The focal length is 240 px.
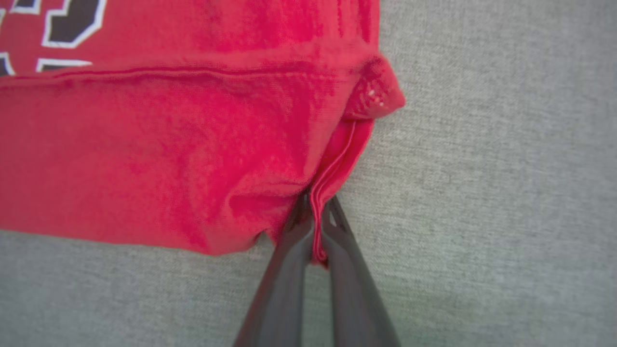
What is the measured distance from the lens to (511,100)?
0.316 feet

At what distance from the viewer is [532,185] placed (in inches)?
3.73

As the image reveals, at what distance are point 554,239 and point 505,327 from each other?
0.042 meters

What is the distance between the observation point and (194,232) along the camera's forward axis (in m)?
0.092

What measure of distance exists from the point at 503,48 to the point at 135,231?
0.171m

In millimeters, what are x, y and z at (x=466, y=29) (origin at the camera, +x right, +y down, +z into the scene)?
(68, -61, 98)

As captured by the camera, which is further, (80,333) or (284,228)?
(80,333)

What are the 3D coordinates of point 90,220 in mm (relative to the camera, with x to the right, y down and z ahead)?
(-89, 20, 95)

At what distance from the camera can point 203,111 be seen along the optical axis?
9.2 cm

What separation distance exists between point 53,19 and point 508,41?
8.08 inches

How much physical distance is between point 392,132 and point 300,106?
0.042m

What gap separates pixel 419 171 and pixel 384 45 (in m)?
0.055

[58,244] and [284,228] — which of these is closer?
[284,228]

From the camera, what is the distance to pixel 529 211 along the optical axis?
0.311 ft

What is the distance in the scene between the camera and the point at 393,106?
85mm

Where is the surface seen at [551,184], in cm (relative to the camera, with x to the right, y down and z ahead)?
(10.2, 0.5, 9.5)

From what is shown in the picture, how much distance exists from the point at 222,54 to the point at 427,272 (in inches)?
4.63

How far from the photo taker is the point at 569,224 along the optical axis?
0.094 m

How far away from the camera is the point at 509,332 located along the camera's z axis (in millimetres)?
95

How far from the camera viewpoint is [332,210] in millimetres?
88
